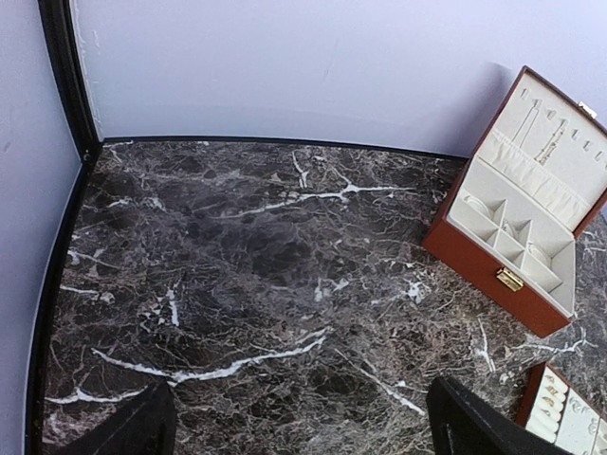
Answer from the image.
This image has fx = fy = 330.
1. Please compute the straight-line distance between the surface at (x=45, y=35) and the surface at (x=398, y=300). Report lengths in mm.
I get 531 millimeters.
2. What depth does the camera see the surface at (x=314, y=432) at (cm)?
It's about 25.0 centimeters away.
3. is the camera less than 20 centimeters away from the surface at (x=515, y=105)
No.
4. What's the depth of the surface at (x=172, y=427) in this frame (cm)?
Estimated at 8.9 centimeters.
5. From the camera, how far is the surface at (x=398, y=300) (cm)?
It's roughly 34.7 centimeters from the lens.
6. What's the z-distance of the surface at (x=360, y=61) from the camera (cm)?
The surface at (x=360, y=61) sits about 39.8 centimeters away.
